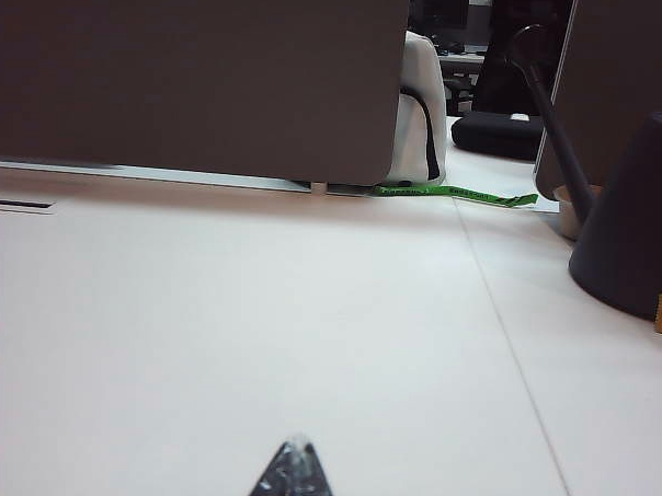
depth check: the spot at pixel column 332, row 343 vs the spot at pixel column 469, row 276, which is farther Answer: the spot at pixel column 469, row 276
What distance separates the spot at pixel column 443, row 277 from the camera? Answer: 51.8 cm
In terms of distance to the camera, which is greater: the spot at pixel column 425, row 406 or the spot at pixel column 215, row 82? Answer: the spot at pixel column 215, row 82
